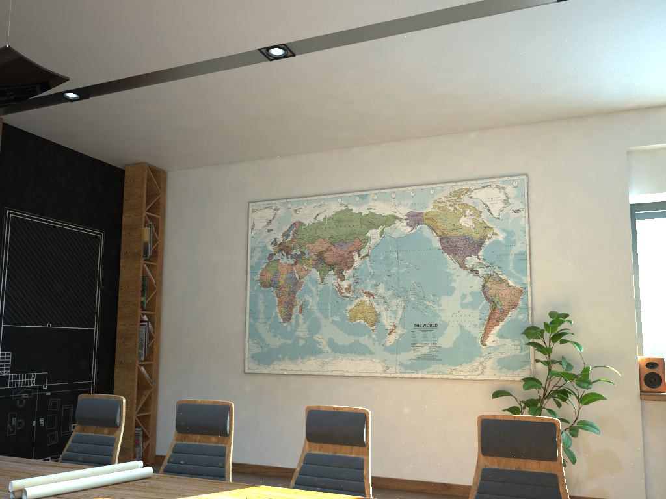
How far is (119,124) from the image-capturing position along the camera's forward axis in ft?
19.5

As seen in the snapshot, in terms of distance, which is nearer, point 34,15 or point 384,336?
point 34,15

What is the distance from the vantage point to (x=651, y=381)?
5.25 meters

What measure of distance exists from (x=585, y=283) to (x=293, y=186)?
337 centimetres

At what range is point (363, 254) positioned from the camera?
637 cm

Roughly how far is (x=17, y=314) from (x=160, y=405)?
6.76 feet

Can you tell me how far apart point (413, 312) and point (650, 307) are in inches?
91.6

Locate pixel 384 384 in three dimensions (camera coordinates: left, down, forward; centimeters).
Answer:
(-54, 115, 613)

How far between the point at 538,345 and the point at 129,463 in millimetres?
3753

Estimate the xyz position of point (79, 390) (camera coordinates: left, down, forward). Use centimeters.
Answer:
(294, 133, 668)

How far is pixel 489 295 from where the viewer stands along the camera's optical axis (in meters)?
5.79

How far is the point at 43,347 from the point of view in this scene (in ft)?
20.5

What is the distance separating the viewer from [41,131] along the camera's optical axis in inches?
243

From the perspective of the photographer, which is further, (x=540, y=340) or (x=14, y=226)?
(x=14, y=226)

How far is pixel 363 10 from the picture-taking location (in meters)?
3.90

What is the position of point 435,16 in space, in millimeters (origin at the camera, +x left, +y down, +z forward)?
(-705, -1788, 3965)

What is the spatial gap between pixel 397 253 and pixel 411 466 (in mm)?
2226

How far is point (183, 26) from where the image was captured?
13.5 ft

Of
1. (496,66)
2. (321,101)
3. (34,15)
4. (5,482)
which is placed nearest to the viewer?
(5,482)

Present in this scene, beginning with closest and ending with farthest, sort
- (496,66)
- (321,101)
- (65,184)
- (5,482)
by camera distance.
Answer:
(5,482), (496,66), (321,101), (65,184)

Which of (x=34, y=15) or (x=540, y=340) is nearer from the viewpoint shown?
(x=34, y=15)

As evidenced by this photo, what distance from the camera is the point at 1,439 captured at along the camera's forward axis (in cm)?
576

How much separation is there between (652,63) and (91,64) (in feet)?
14.8
